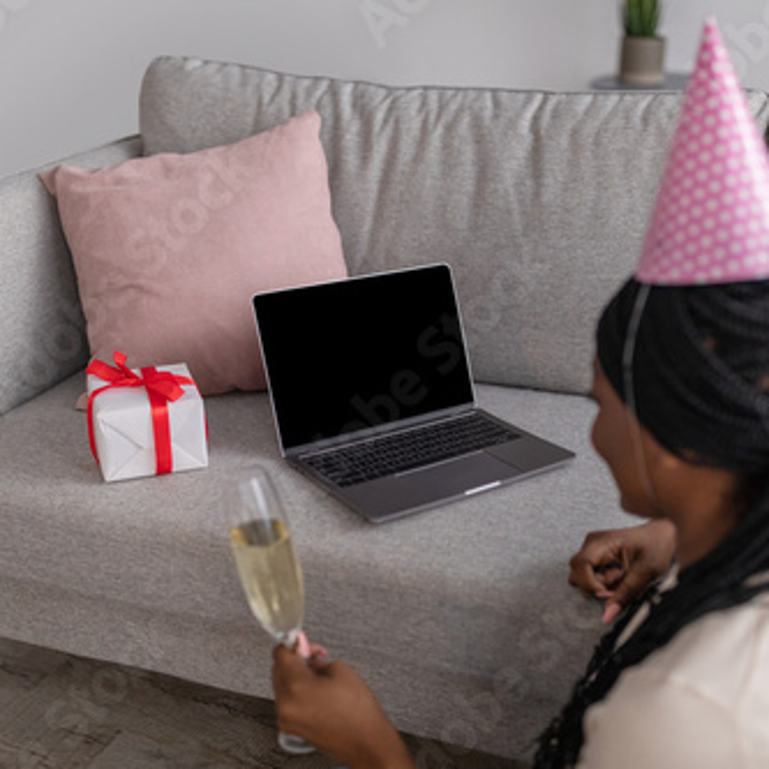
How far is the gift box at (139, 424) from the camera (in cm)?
154.2
